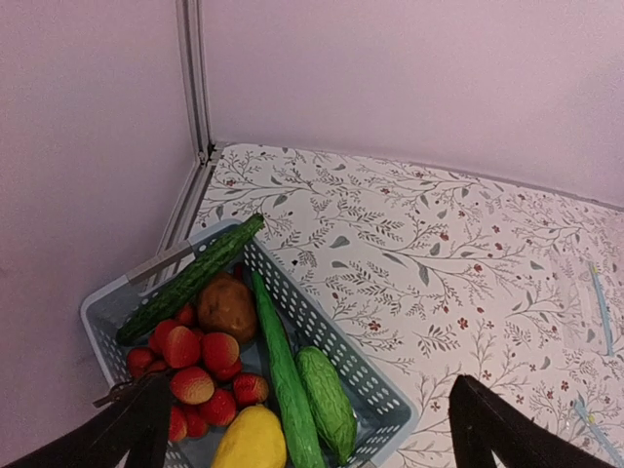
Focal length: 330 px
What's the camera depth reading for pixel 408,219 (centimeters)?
52
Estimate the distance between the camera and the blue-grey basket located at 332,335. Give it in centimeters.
31
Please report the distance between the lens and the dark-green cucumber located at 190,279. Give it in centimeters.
33
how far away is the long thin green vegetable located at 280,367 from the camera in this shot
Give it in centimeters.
31
